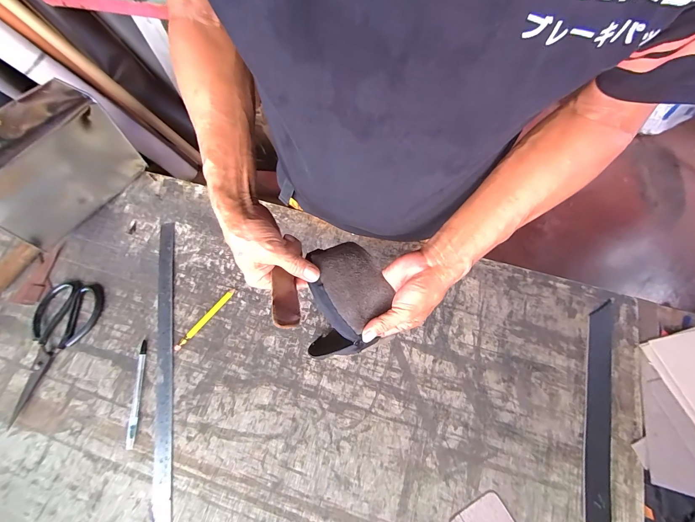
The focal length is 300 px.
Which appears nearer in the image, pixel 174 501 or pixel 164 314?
pixel 174 501

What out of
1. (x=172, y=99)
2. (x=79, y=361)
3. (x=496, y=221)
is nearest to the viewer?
(x=496, y=221)

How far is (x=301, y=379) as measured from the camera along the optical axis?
1.492 feet

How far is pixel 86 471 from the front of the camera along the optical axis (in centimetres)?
42.7

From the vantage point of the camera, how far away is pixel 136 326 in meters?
0.496

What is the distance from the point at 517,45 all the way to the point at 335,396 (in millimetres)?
441

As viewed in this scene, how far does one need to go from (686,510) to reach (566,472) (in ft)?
0.485

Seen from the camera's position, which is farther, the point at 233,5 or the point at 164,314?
the point at 164,314

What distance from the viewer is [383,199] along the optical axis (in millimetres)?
311

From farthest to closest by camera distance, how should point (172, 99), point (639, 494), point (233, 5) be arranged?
1. point (172, 99)
2. point (639, 494)
3. point (233, 5)

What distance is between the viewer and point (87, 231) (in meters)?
0.557

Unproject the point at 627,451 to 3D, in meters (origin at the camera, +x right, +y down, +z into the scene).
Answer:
(0.382, 0.259, 0.406)

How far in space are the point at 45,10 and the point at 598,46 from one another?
1782 millimetres

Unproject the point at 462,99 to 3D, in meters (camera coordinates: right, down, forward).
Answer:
(0.079, -0.111, 0.205)

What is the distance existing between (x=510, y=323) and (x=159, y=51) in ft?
5.139

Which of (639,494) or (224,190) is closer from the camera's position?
(224,190)

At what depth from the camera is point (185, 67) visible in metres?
0.323

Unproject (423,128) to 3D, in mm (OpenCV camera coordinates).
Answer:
(59, -103, 232)

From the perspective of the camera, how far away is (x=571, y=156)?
0.952 ft

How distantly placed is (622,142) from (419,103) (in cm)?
22.3

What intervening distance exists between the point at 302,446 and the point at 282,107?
0.429 metres

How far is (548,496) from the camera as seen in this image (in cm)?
39.2

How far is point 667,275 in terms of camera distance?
4.610ft
